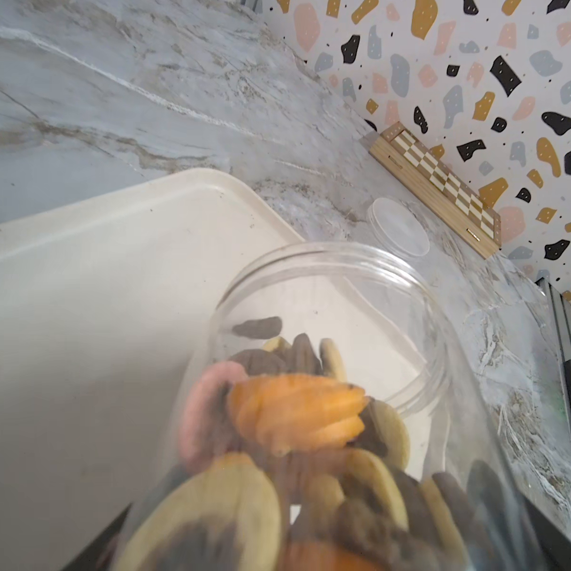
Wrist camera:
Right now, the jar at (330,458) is 5.4 centimeters from the gripper tips.
